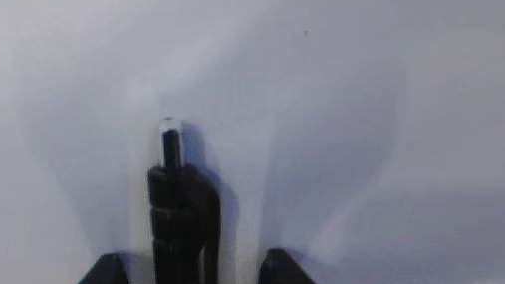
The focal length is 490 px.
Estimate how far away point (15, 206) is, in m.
0.120
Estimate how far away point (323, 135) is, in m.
0.110
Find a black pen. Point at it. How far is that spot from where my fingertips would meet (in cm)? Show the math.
Where the fingertips would meet: at (188, 266), depth ~ 12.1 cm
Black pen: at (185, 202), depth ~ 10.8 cm
Forward = object depth - fingertip depth = 10.8 - 12.1 = -1.3 cm
Right of the fingertips ~ -0.1 cm
Down from the fingertips ~ -1.7 cm
Distance = sqrt(forward**2 + right**2 + down**2) = sqrt((-1.3)**2 + (-0.1)**2 + (-1.7)**2) = 2.1 cm
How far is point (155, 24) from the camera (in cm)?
10.6
